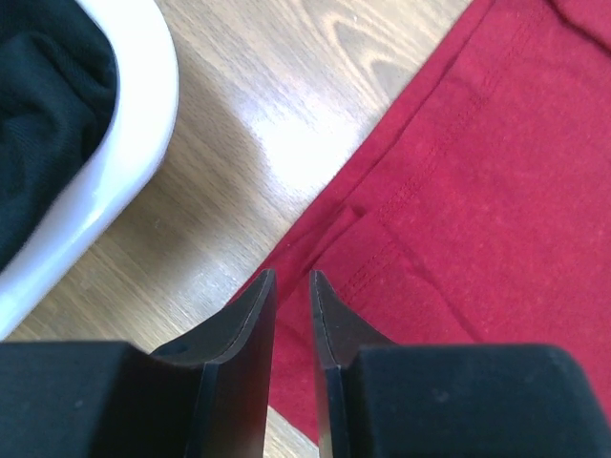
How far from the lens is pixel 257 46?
19.0cm

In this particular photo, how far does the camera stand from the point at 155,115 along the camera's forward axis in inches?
3.57

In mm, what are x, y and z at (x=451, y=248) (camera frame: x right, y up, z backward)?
(74, -8, -193)

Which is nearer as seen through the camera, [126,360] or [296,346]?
[126,360]

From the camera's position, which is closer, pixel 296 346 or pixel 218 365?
pixel 218 365

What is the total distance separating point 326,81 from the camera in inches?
7.48

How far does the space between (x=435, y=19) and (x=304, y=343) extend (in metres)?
0.178

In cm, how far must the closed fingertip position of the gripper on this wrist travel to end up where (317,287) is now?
2.9

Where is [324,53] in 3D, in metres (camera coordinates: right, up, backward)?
(0.008, 0.091, -0.189)

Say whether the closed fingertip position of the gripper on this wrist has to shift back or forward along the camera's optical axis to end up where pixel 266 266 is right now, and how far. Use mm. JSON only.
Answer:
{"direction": "forward", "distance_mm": 47}

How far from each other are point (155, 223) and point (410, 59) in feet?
0.514

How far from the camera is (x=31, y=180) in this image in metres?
0.080

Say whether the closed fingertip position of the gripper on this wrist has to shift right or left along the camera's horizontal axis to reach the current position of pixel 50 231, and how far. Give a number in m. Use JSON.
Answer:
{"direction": "left", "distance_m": 0.057}

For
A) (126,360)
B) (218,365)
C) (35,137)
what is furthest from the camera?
(35,137)

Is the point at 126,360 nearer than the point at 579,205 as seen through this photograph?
Yes

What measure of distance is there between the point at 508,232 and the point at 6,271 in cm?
20.5

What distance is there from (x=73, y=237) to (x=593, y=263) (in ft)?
0.753

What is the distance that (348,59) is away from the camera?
189 millimetres

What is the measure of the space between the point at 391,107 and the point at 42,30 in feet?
0.477

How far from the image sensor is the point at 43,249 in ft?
0.297

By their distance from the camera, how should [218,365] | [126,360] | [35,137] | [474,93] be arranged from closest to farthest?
[126,360] < [218,365] < [35,137] < [474,93]

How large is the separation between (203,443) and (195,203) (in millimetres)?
152

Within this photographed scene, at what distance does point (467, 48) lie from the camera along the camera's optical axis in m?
0.186

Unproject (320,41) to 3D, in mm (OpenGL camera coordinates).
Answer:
(6, 98, -189)

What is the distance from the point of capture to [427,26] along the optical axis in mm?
187

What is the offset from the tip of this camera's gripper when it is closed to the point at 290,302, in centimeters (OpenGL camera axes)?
(-0.3, -1.7, -4.6)

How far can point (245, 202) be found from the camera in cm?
19.5
